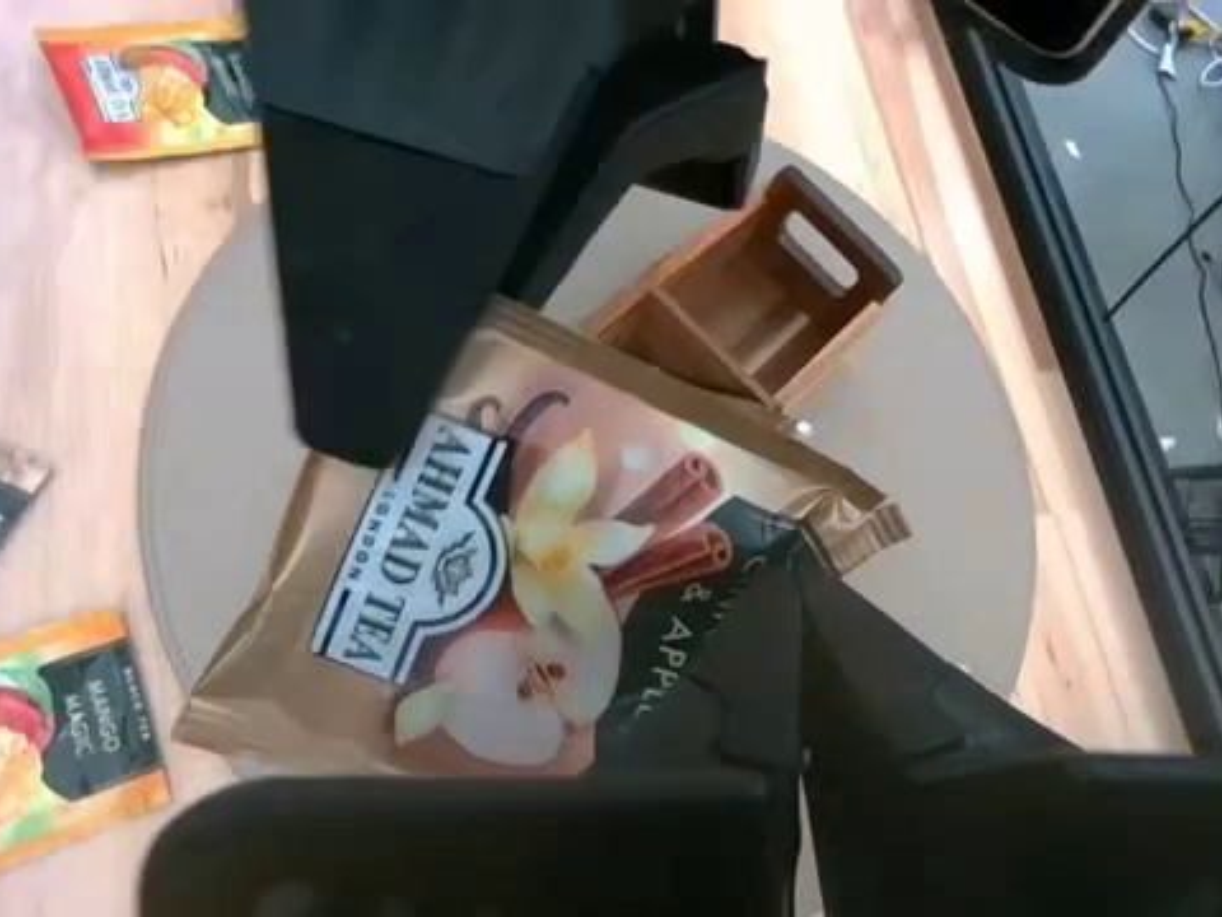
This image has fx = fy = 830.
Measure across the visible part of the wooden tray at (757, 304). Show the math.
Actual size ≈ 7.6 cm
Opposite edges: (688, 244), (824, 375)
Apparent size = √((824 − 688)² + (375 − 244)²) = 189 px
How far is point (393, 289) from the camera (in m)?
0.090
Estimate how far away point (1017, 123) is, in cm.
48.5
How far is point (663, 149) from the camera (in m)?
0.125
